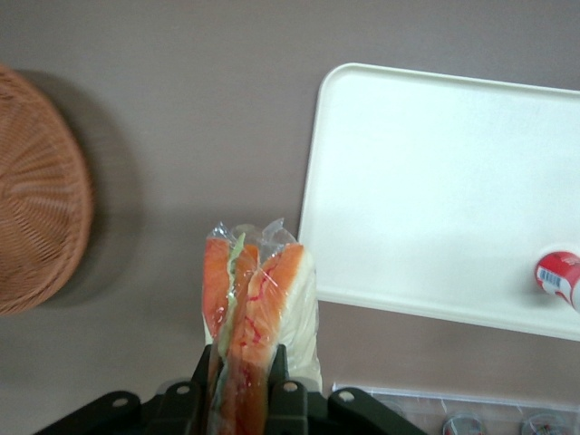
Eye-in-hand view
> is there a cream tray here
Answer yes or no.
yes
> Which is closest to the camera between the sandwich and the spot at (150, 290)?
The sandwich is closer to the camera.
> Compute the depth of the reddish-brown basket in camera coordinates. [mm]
Approximately 417mm.
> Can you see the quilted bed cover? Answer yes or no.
no
